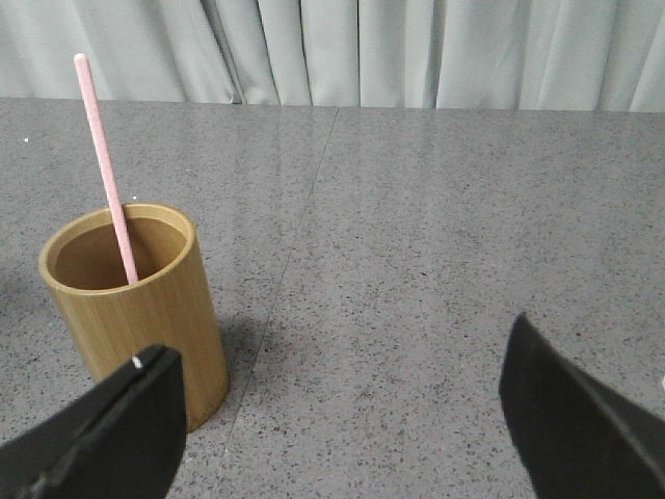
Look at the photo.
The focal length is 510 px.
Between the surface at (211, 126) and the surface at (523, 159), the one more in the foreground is the surface at (523, 159).
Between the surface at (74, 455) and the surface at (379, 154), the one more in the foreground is the surface at (74, 455).
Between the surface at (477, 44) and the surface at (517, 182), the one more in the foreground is the surface at (517, 182).
